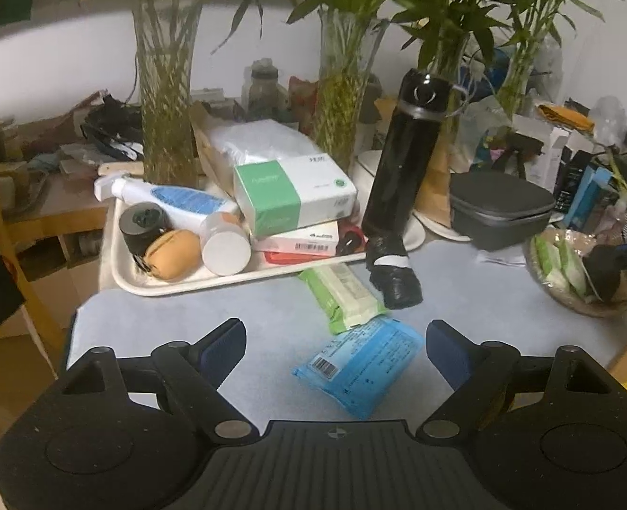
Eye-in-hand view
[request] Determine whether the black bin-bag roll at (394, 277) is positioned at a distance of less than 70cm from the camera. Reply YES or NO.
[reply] YES
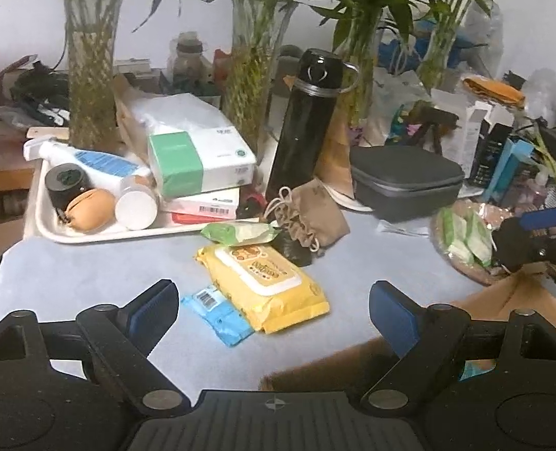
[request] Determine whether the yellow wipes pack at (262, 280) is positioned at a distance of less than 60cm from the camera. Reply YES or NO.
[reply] YES
